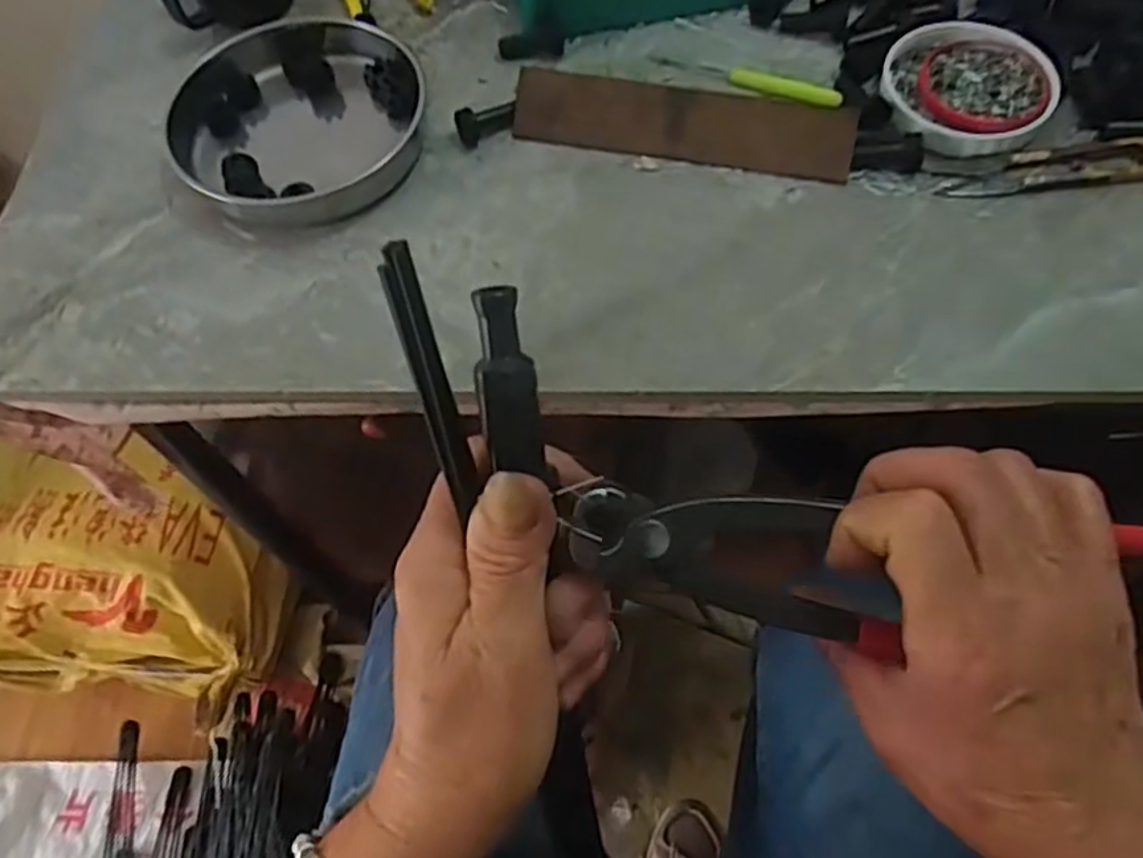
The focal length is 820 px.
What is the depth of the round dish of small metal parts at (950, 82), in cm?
45.7
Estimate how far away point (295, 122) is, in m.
0.46
